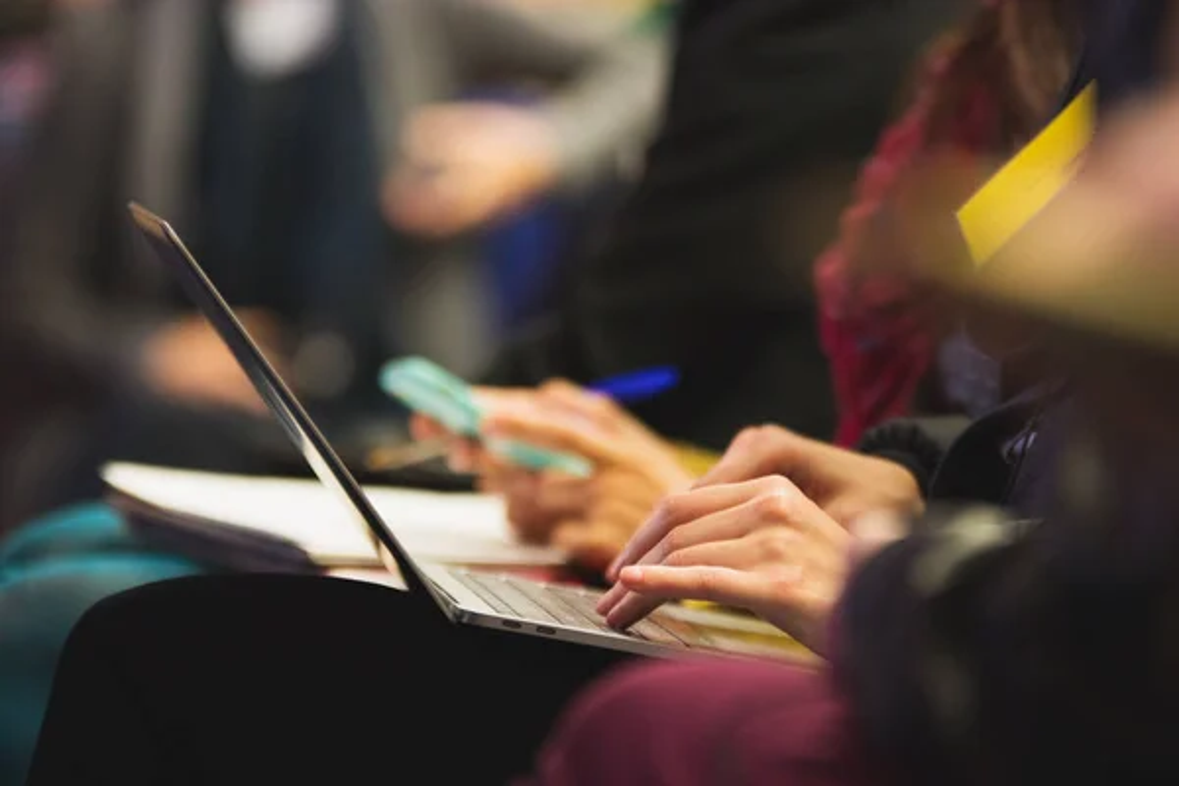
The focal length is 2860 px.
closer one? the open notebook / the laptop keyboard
the laptop keyboard
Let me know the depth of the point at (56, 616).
1.37 metres
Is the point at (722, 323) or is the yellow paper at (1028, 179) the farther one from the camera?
the point at (722, 323)
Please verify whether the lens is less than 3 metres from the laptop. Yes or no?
yes
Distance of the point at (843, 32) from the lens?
1.81 metres
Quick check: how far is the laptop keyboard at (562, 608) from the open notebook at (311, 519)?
0.27 metres
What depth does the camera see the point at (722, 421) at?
1.78 metres
